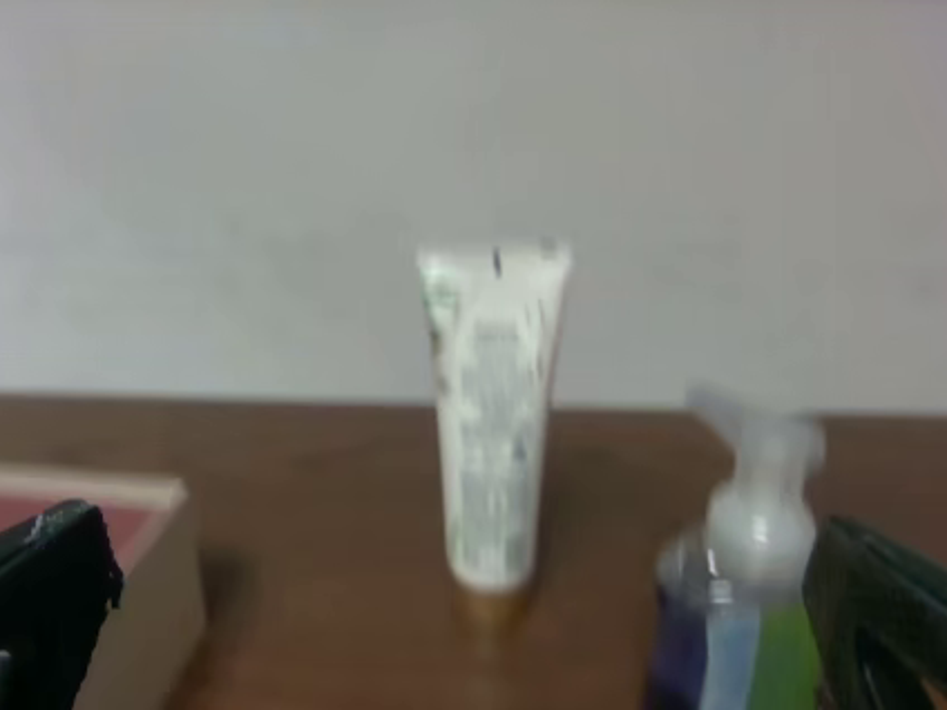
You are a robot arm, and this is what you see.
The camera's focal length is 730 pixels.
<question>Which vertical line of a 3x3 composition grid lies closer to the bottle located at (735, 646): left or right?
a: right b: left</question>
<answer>a</answer>
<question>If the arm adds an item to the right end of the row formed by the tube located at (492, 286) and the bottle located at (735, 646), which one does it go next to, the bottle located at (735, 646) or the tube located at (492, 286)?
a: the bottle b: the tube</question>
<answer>a</answer>
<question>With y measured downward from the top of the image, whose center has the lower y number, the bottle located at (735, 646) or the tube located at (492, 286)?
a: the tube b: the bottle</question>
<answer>a</answer>
